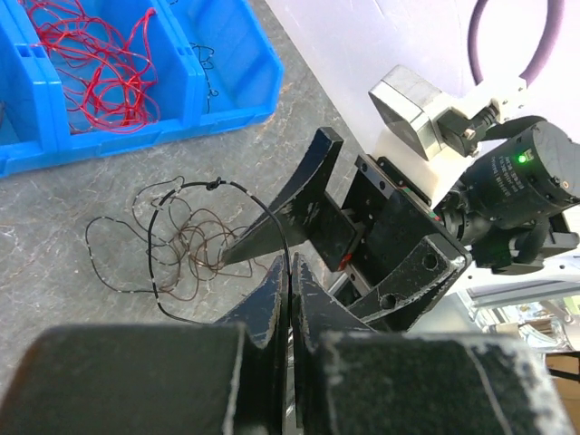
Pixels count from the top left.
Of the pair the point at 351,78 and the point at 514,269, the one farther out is the point at 351,78.
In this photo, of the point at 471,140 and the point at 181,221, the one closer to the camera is the point at 471,140.
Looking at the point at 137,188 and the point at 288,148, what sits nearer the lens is the point at 137,188.
